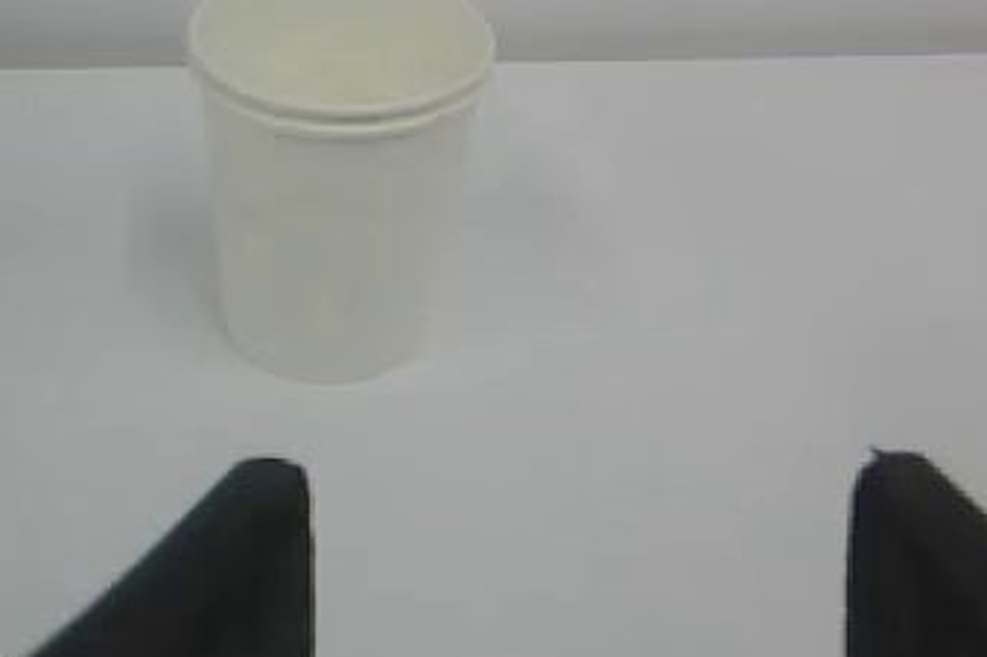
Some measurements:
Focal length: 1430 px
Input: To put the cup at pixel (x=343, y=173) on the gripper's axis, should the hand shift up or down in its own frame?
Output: Down.
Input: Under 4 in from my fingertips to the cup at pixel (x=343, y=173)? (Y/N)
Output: N.
